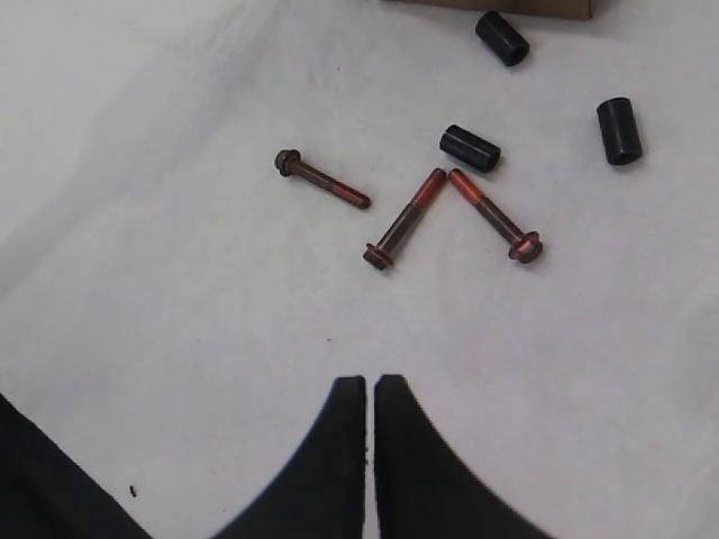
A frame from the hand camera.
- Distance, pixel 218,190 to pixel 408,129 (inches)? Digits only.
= 5.8
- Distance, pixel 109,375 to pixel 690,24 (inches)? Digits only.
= 17.1
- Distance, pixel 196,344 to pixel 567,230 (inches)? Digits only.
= 9.8
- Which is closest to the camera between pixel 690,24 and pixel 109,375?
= pixel 690,24
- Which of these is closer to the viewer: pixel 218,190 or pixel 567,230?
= pixel 567,230
